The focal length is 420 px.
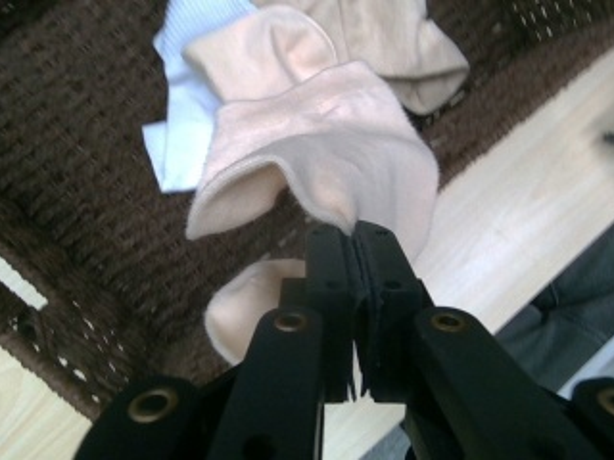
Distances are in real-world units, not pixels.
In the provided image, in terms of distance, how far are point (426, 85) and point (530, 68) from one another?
0.223 feet

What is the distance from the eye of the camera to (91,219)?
0.300 m

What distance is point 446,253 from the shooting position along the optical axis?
353 millimetres

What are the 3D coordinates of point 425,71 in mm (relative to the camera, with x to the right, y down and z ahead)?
(83, -111, 292)

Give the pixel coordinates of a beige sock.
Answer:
(323,152)

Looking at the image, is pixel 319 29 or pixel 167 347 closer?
pixel 319 29

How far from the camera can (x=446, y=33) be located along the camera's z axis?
323 mm

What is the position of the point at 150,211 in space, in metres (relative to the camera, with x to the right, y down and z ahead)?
(-0.115, -0.013, 0.306)

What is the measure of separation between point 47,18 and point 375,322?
31.7 centimetres

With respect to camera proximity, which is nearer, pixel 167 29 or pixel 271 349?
pixel 271 349

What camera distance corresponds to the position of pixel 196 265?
1.034 feet

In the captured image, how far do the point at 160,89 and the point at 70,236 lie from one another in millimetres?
124

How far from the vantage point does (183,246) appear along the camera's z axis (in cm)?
31.2

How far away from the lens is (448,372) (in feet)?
0.197

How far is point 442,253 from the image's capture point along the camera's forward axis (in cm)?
35.2

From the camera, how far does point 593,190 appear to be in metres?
0.368

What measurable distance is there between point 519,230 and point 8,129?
403 mm

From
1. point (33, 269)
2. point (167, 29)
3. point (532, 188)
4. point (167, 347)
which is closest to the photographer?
point (33, 269)
